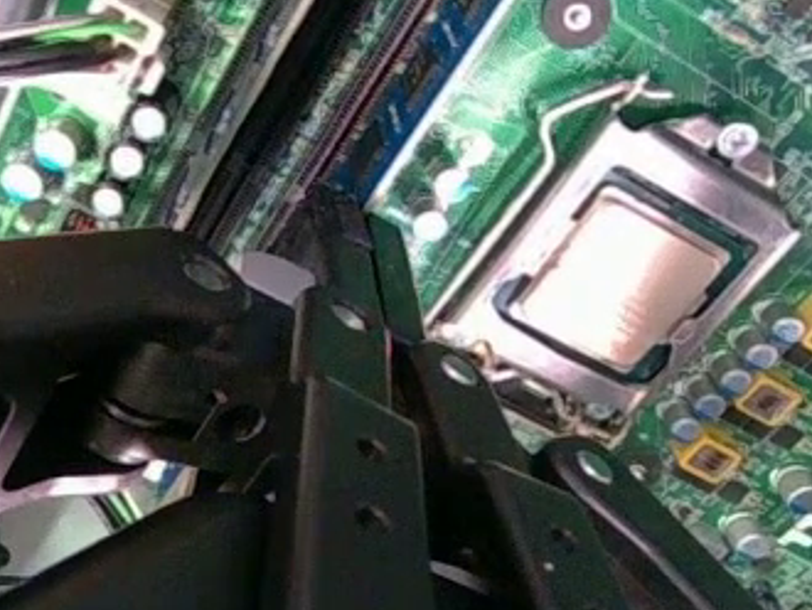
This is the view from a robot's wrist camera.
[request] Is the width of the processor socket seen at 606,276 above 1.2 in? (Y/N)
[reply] Y
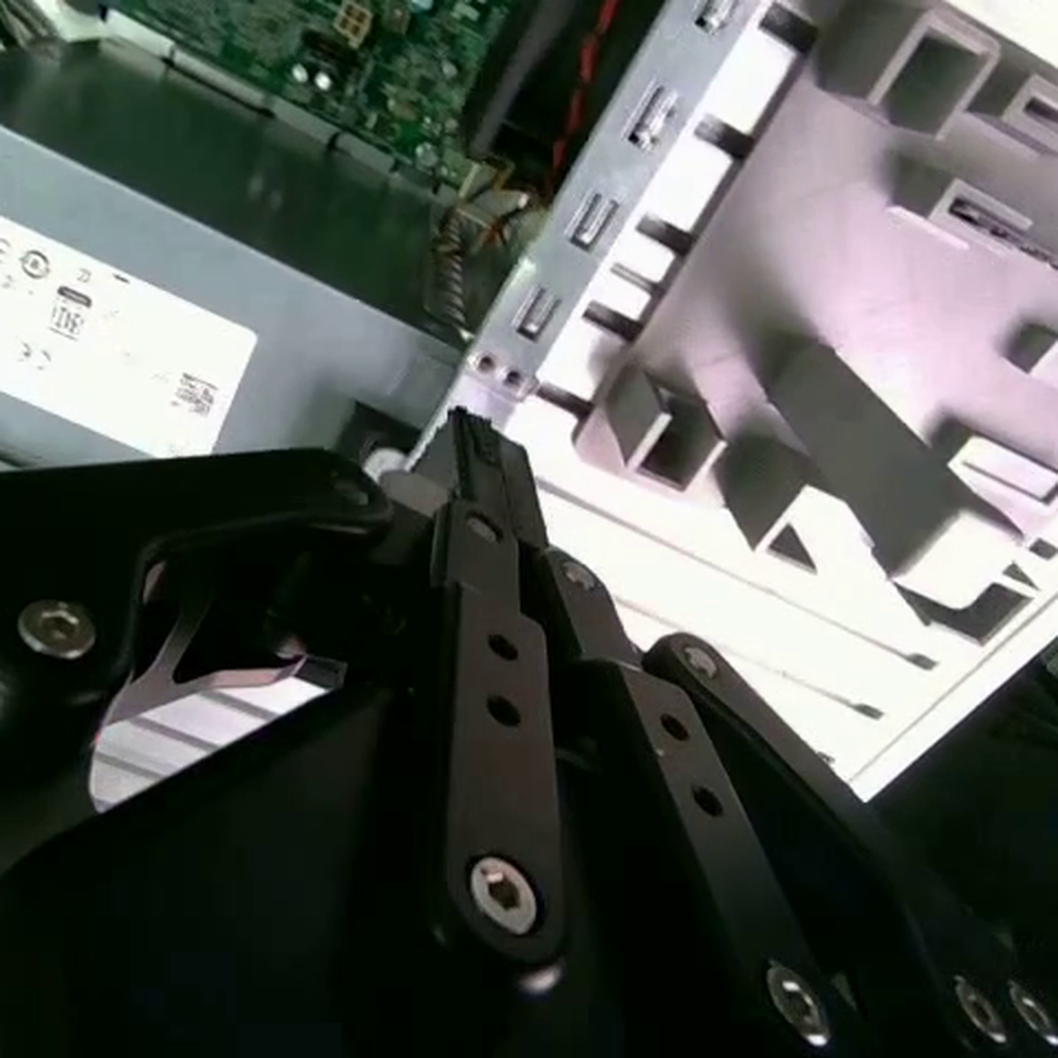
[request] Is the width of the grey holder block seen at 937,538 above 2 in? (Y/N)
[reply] N
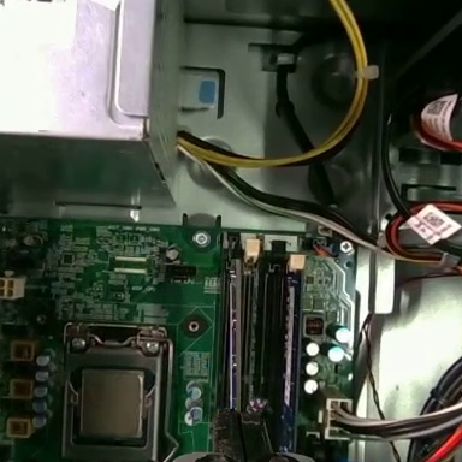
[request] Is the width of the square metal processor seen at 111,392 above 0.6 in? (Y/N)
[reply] Y
